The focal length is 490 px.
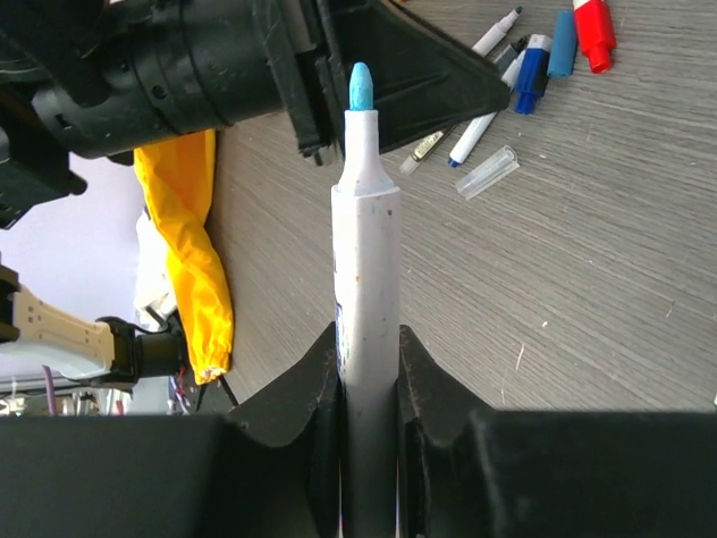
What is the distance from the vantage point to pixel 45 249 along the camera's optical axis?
0.873 meters

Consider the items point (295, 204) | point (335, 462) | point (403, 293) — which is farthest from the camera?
point (295, 204)

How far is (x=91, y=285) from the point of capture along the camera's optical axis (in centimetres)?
94.1

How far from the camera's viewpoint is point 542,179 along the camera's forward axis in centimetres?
26.4

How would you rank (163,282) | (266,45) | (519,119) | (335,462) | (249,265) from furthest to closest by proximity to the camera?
1. (163,282)
2. (249,265)
3. (519,119)
4. (266,45)
5. (335,462)

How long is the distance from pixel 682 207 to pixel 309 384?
0.193m

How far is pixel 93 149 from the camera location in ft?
0.746

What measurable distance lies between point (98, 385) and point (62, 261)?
0.358m

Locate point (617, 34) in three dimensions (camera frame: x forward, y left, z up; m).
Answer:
(0.232, -0.126, 0.114)

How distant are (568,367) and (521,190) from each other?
100 mm

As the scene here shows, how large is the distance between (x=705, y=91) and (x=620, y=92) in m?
0.037

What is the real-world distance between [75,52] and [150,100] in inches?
1.26

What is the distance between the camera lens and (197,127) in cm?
22.8

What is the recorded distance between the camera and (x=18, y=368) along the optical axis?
88.5cm

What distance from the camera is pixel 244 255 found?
0.584m

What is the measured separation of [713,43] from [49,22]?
0.843 feet

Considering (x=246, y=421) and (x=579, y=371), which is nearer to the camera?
(x=246, y=421)

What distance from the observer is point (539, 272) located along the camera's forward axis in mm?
263

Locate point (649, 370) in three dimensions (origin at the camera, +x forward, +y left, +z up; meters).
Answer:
(0.215, -0.132, -0.046)

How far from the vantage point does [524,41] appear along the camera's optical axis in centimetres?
27.3

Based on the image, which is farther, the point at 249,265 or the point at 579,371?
the point at 249,265

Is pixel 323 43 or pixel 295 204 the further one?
pixel 295 204

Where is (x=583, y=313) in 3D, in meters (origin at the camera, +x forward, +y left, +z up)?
(0.242, -0.114, -0.023)
